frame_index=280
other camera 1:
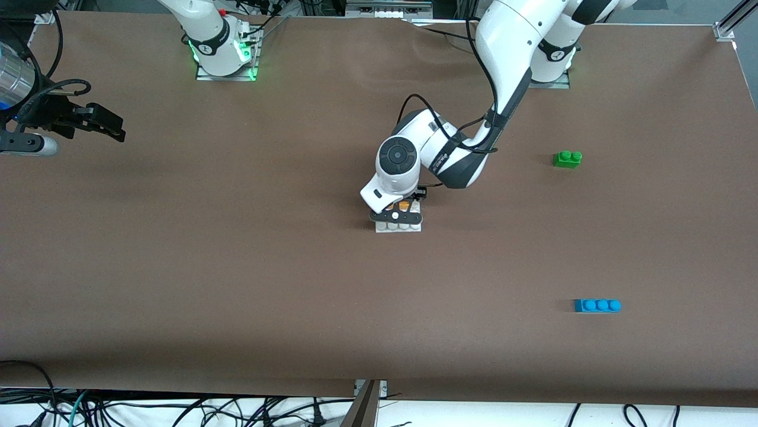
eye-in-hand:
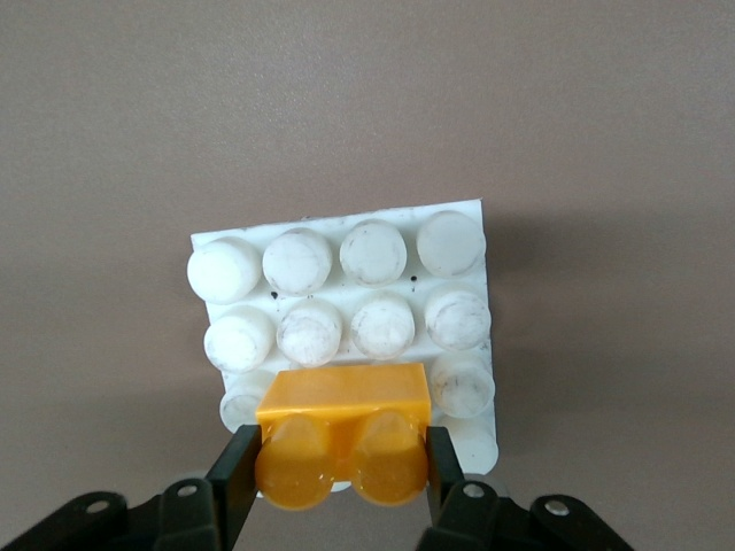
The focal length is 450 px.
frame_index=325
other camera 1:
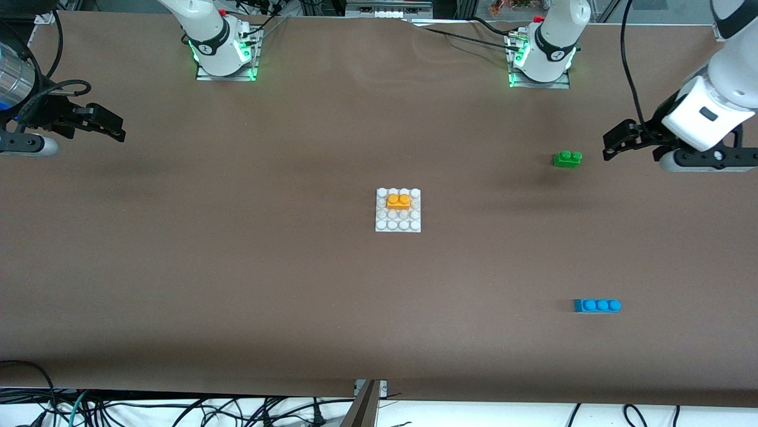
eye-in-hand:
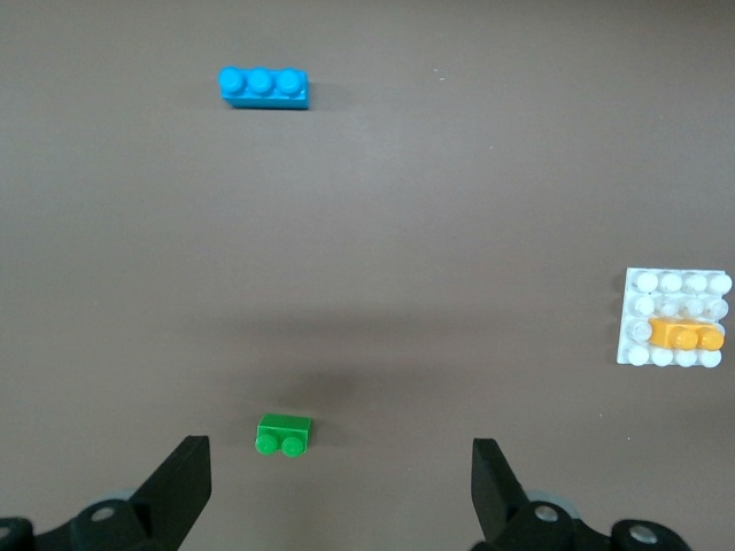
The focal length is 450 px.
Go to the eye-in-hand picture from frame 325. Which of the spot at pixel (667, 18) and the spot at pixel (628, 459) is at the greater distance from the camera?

the spot at pixel (628, 459)

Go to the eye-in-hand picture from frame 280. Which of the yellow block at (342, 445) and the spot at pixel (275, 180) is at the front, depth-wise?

the yellow block at (342, 445)

